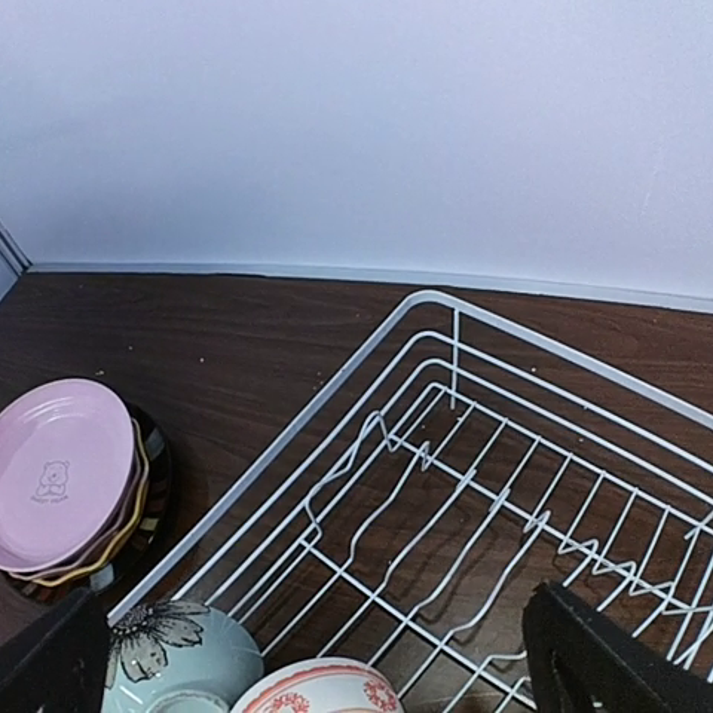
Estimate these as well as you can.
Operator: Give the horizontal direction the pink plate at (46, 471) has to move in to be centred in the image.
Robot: right
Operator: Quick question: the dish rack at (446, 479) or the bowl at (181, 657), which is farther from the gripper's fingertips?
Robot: the dish rack
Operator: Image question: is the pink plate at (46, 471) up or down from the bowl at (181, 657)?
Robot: up
